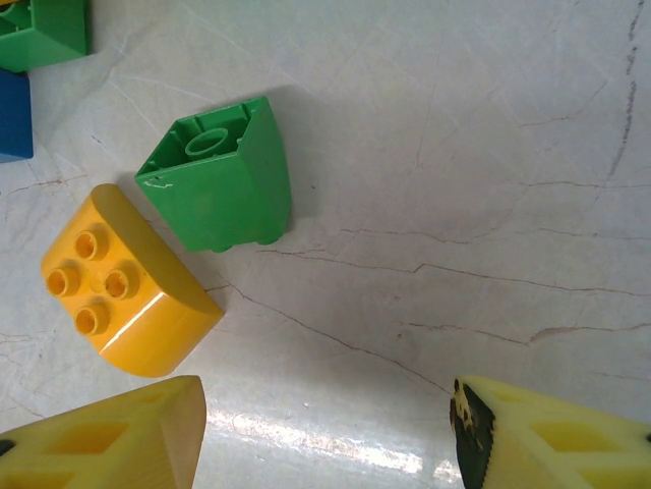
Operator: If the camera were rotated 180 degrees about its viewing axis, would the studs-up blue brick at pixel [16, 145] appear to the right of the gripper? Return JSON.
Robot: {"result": "yes"}
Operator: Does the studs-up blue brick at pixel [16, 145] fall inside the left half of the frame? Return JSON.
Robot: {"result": "yes"}
